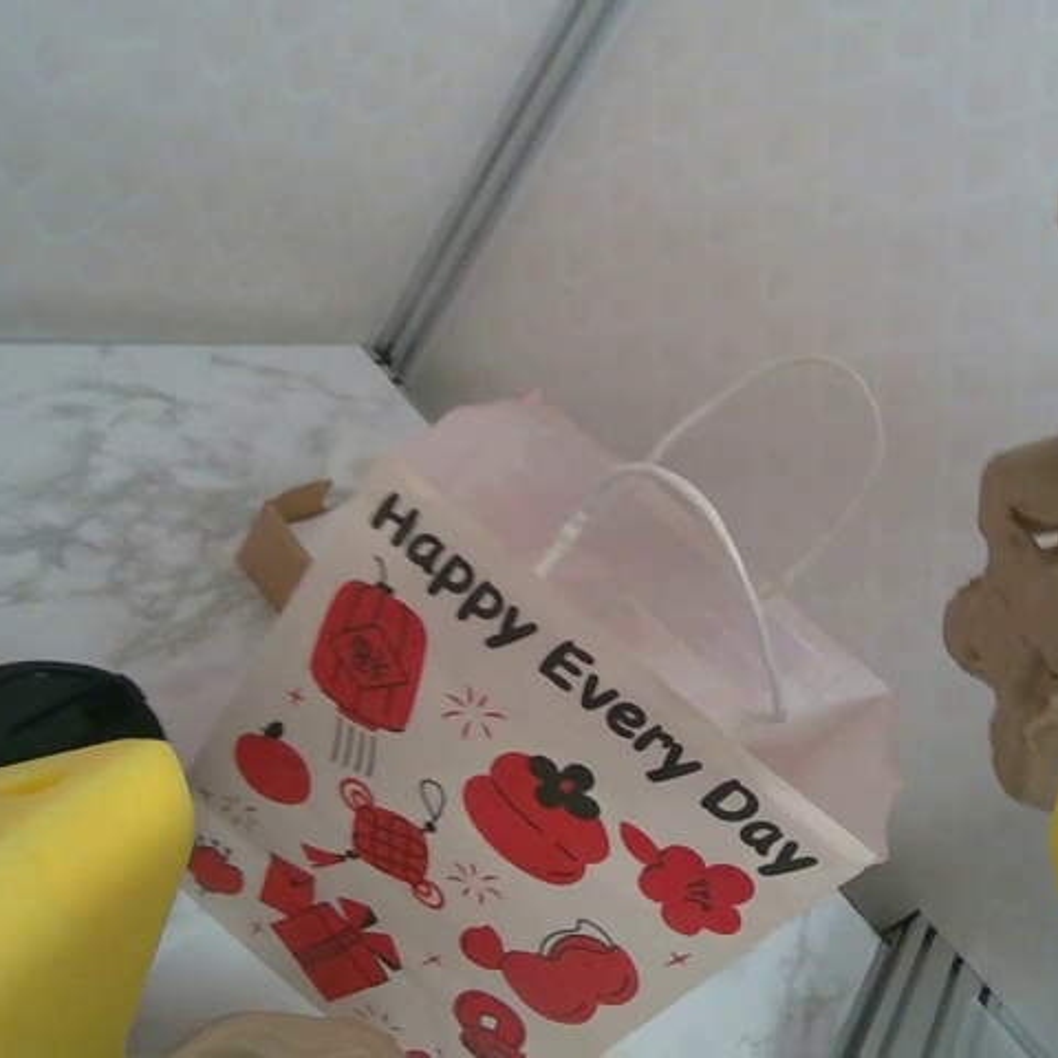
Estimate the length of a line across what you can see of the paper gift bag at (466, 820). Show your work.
Physical size ≈ 20.7 cm
Edges: (261, 648), (678, 998)
Size in the image = √((678 − 261)² + (998 − 648)²) = 544 px
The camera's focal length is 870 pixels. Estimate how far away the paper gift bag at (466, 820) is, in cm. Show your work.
Depth = focal length × physical size / size in the image = 870 × 20.7 / 544 = 33.1 cm
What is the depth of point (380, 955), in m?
0.374
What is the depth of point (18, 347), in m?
0.583
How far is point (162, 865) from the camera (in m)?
0.091
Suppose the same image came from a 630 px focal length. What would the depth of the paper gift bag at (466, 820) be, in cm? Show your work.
Depth = focal length × physical size / size in the image = 630 × 20.7 / 544 = 24.0 cm
